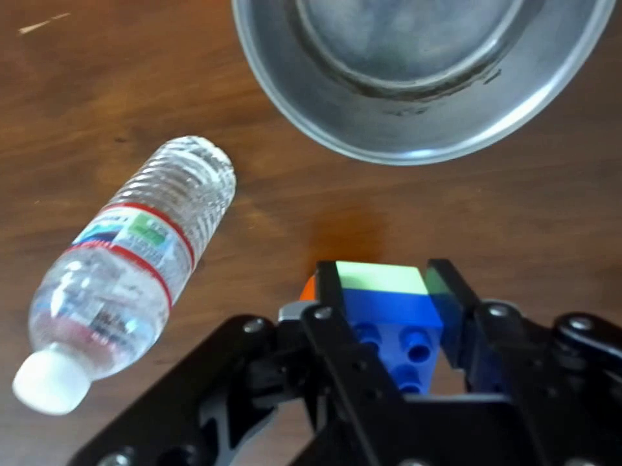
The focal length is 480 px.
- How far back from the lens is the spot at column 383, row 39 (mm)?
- 276 mm.
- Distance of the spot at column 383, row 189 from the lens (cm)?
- 34 cm.
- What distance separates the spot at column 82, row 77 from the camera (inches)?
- 13 in.
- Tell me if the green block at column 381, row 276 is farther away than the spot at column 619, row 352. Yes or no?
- Yes.
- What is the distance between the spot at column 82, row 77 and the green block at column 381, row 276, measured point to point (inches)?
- 11 in.
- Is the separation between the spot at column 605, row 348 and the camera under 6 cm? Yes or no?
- No.
